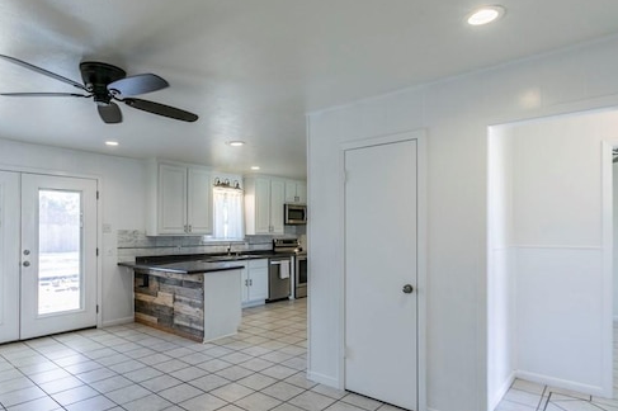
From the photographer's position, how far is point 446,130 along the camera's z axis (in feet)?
9.49

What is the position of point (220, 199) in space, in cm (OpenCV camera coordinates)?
(-168, -10, 710)

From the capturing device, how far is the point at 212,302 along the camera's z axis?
4.72m

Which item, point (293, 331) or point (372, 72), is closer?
point (372, 72)

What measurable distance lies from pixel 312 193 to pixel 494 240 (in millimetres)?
1516

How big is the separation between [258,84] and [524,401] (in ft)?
10.7

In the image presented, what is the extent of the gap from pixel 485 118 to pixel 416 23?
98 cm

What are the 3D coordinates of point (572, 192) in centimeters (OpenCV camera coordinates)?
(223, -11, 351)

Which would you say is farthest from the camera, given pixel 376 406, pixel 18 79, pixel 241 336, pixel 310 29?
pixel 241 336

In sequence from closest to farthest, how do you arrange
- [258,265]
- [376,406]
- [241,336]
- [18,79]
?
[18,79]
[376,406]
[241,336]
[258,265]

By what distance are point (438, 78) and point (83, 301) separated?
5.11 m

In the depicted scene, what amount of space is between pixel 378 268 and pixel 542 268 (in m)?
1.56

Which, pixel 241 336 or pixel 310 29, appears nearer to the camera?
pixel 310 29

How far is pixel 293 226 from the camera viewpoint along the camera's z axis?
8510 millimetres

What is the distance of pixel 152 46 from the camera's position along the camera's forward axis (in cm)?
218

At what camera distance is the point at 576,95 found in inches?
94.9

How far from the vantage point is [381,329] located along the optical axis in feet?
10.3

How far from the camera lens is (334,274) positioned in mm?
3427

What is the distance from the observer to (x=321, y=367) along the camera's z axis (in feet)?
11.4

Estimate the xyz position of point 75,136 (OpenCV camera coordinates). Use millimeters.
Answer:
(-2712, -800, 4263)

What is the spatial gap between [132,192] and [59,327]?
2.12 metres

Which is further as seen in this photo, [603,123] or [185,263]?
[185,263]

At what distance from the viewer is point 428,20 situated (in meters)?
2.04
